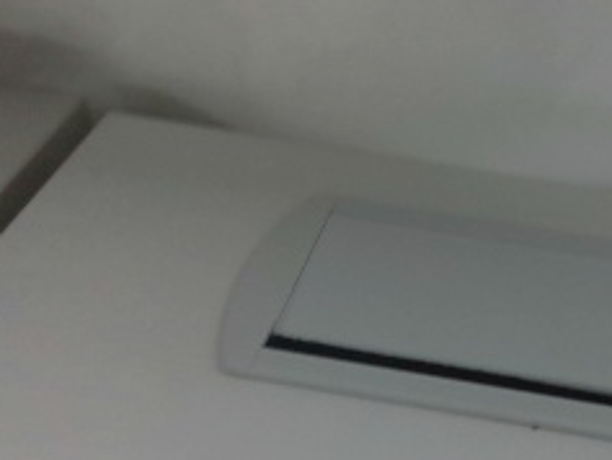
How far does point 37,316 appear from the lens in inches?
19.18

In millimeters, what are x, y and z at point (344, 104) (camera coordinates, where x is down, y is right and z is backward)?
(-59, 19, -563)

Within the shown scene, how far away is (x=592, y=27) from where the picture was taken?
48.3cm

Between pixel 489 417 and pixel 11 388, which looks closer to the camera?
pixel 489 417

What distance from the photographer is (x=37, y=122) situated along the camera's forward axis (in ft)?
1.979

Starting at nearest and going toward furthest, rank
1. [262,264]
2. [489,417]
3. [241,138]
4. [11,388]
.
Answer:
[489,417] < [11,388] < [262,264] < [241,138]

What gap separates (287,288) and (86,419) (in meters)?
0.098

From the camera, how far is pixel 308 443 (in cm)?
41.6

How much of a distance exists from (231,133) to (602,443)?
0.859ft

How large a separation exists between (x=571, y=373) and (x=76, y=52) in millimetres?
307

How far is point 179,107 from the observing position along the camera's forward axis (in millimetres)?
608

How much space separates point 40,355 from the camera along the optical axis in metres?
0.466

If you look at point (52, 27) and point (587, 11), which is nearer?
point (587, 11)

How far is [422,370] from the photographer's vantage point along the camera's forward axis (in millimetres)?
437

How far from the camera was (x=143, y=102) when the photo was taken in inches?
24.20

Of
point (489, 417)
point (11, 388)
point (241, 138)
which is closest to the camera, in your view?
point (489, 417)

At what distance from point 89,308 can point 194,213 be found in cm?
7.1

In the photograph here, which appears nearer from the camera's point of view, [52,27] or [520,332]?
[520,332]

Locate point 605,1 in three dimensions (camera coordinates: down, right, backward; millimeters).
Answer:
(-94, 121, -473)

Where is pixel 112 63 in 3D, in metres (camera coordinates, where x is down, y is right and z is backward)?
(-0.080, -0.092, -0.603)

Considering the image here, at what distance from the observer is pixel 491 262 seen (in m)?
0.486

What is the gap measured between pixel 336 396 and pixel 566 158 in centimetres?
17.5

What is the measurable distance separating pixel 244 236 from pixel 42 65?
0.167 metres
